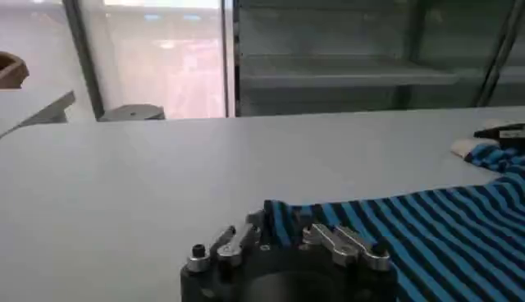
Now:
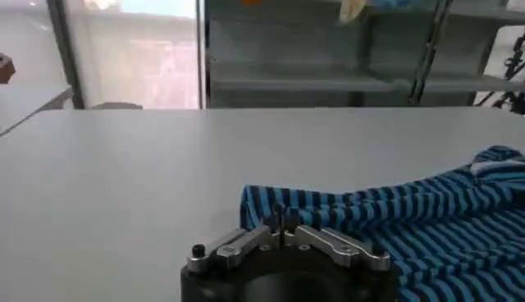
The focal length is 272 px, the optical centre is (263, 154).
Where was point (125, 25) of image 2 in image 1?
[144, 20]
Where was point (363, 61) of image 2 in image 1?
[412, 49]
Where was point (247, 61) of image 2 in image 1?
[278, 55]
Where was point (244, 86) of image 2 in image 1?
[279, 83]
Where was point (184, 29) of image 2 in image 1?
[208, 20]
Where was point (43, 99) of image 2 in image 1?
[31, 108]
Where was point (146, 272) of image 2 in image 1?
out of view
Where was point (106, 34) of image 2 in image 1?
[124, 31]
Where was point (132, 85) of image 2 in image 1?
[153, 85]
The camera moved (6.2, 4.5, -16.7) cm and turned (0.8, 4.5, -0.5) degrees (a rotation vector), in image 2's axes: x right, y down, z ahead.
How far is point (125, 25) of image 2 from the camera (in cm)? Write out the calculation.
Match in image 1: (144, 20)
Lens distortion: small
Corrected for the turn = (144, 20) rotated by (-0.8, -4.5, 0.5) degrees = (120, 18)
Shift in y = 18 - 25 = -7 px, too small to triangulate
Depth ~ 142.3 cm
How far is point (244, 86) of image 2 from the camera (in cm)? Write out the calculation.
Match in image 1: (279, 83)
Lens distortion: small
Corrected for the turn = (279, 83) rotated by (-0.8, -4.5, 0.5) degrees = (258, 87)
Shift in x = 258 - 244 = 14 px
Pixels from centre = 258 - 263 = -5 px
Depth = (focal length * move right - pixels from centre * move ahead) / shift = (272 * 6.2 - (-5) * (-16.7)) / 14 = (1686.4 - 83.5) / 14 = 1602.9 / 14 = 114.5 cm
